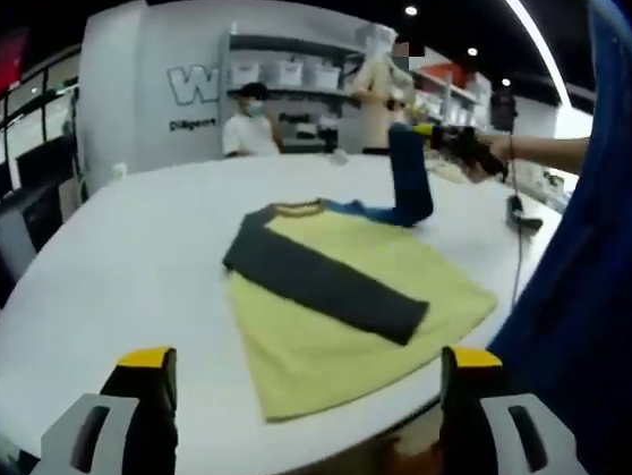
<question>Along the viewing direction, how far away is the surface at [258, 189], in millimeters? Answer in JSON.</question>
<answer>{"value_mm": 680}</answer>
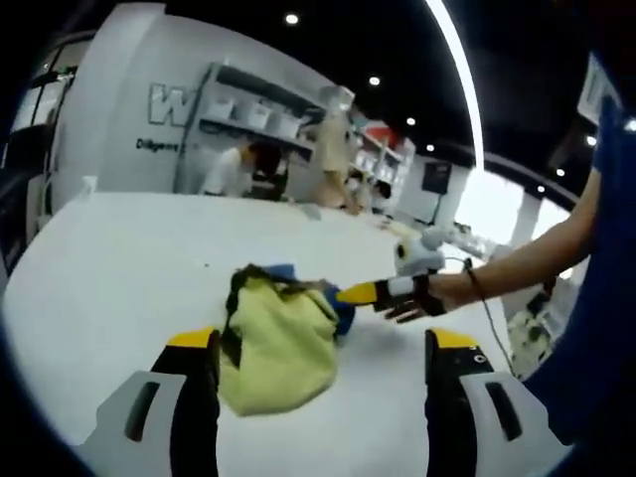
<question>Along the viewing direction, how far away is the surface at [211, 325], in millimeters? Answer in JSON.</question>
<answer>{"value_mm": 233}</answer>
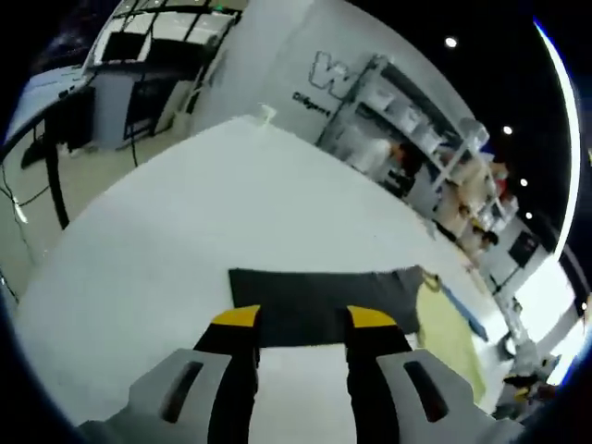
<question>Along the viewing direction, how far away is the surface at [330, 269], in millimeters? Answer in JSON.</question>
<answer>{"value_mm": 338}</answer>
